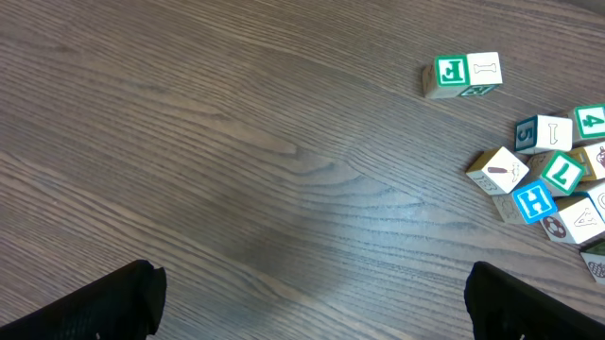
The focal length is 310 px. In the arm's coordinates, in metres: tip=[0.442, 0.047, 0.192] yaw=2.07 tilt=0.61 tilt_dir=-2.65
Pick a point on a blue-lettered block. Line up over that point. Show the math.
Blue-lettered block: at (526, 206)
Spot straight below the gripper: (300, 238)
Offset right in the image ~ 0.194 m
Offset up in the image ~ 0.031 m
Image right, in the arm's axes = (cos(yaw), sin(yaw)) = (cos(2.07), sin(2.07)) = (-0.479, 0.878)
Image up, in the arm's axes = (-sin(yaw), cos(yaw)) = (-0.878, -0.479)
Move = offset right * image right + offset up * image up = 0.194 * (-0.479, 0.878) + 0.031 * (-0.878, -0.479) = (-0.120, 0.155) m
Goal = tip + move = (0.442, 0.047) + (-0.120, 0.155) = (0.322, 0.202) m
Length of the move = sqrt((-0.120)**2 + 0.155**2) = 0.196 m
Already lined up (within 0.02 m)? 0.196 >= 0.02, so no
